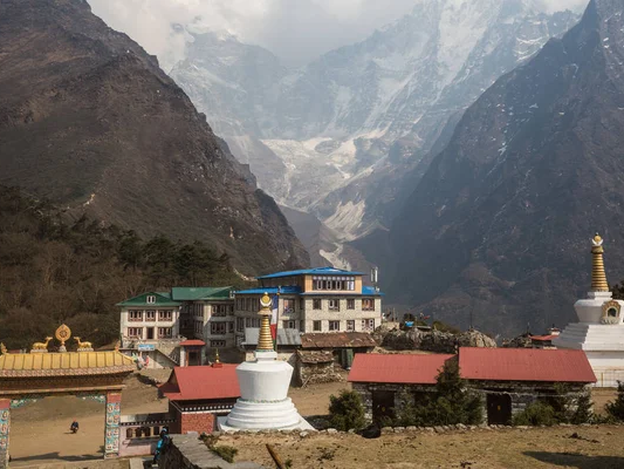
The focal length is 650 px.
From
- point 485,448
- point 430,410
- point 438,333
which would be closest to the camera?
point 485,448

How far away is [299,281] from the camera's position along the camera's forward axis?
63287 mm

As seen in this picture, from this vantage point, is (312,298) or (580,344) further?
(312,298)

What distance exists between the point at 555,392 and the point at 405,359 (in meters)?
6.66

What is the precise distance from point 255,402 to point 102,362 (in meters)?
7.85

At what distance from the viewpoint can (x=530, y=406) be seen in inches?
1033

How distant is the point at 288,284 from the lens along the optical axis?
65948 millimetres

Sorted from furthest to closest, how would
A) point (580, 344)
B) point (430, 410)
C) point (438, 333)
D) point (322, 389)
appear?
point (438, 333)
point (322, 389)
point (580, 344)
point (430, 410)

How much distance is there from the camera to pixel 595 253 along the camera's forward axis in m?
40.8

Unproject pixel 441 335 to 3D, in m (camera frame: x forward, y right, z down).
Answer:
(56.04, 11.21, 8.74)

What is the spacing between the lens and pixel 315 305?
61217mm

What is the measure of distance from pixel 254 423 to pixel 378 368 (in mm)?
8117

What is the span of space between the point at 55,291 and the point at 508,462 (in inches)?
2574

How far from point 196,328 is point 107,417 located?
1601 inches

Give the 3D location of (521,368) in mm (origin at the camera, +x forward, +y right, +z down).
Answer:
(29223, 9429, 6035)

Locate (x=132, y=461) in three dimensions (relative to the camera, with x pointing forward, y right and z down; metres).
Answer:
(26.83, -7.38, 9.34)

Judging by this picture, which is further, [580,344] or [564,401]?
[580,344]

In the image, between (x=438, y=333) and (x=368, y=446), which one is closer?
(x=368, y=446)

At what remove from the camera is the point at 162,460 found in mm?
23007

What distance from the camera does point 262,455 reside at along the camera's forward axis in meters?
18.4

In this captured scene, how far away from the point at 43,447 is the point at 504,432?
78.1ft

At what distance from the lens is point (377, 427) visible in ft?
69.4

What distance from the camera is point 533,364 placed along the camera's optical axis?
29470mm
